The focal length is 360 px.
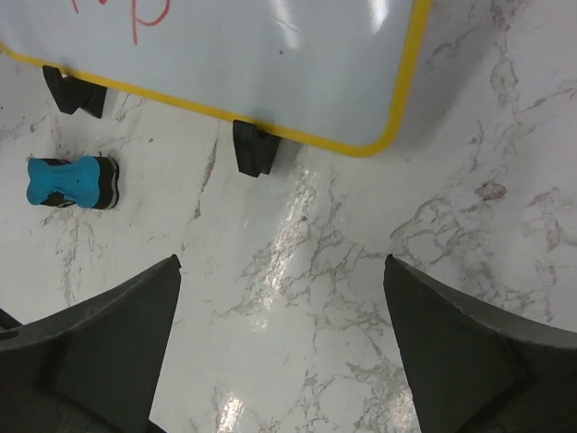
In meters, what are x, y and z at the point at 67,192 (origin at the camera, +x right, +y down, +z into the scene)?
(-0.158, -0.017, 0.254)

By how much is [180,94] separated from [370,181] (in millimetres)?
118

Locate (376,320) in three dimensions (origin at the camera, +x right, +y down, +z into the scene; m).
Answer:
(0.048, 0.058, 0.199)

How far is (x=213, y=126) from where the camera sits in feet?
0.764

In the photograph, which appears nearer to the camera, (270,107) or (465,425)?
(465,425)

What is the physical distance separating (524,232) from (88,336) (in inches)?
7.24

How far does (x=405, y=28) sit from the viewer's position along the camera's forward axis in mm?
133

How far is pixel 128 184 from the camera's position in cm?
26.0

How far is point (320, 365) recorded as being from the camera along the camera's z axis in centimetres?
21.1

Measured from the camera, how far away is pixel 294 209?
21.4 centimetres

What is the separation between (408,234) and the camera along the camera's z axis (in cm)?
19.1

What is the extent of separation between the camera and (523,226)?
0.564ft

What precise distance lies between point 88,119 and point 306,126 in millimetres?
190

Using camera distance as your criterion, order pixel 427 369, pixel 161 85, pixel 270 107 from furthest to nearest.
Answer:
pixel 161 85 > pixel 270 107 > pixel 427 369

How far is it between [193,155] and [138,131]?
0.051m

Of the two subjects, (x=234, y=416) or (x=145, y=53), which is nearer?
(x=145, y=53)

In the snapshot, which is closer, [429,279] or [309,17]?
[429,279]

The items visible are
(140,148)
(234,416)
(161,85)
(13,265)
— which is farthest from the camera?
(13,265)

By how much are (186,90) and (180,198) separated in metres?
0.074

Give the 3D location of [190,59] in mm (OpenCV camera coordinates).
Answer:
(-51, -82, 188)

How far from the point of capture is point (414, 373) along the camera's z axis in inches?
4.58

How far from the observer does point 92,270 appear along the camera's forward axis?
276 millimetres

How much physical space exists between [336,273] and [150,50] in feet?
0.530
